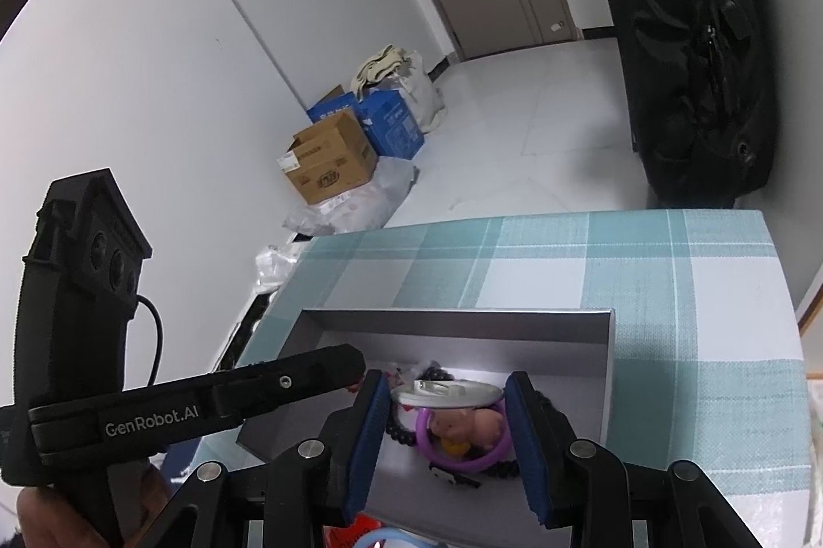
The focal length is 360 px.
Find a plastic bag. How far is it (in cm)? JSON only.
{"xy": [361, 209], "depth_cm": 104.5}
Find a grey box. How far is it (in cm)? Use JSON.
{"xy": [563, 349], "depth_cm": 16.1}
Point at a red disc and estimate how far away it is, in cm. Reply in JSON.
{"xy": [339, 539], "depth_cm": 15.9}
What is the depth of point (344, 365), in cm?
14.7
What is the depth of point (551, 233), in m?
0.256
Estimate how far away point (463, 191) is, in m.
1.096
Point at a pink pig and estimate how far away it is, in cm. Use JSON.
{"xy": [480, 427], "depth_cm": 16.4}
